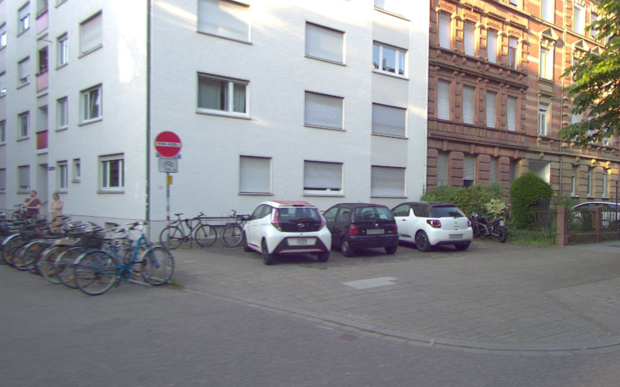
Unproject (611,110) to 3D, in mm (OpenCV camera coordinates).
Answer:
(10235, -2698, 13320)

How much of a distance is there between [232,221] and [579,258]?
10.1 meters

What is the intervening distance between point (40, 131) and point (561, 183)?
101 ft

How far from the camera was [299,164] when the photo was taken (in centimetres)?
1652

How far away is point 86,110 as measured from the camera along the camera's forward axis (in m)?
17.3

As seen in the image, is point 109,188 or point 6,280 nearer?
point 6,280

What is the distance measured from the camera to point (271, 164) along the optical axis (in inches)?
628

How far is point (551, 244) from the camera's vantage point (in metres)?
13.3

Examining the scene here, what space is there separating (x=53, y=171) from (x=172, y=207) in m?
8.93

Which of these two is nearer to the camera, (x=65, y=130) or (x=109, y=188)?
(x=109, y=188)

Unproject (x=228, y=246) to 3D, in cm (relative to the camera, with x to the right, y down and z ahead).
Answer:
(-241, 154, 1209)

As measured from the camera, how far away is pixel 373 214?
39.2ft

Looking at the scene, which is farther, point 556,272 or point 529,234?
point 529,234

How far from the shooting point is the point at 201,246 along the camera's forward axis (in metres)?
12.1

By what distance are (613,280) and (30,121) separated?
25009mm

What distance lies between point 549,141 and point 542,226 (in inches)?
549

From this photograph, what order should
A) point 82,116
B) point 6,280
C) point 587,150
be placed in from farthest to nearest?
point 587,150
point 82,116
point 6,280

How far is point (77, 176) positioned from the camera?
17367 mm

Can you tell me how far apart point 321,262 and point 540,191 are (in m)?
10.1

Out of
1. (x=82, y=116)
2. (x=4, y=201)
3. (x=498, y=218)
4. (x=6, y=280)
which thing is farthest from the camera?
(x=4, y=201)

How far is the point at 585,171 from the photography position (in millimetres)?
28461

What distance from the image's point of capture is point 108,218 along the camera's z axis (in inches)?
612

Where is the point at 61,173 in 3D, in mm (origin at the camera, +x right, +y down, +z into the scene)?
(-11601, -892, 19304)
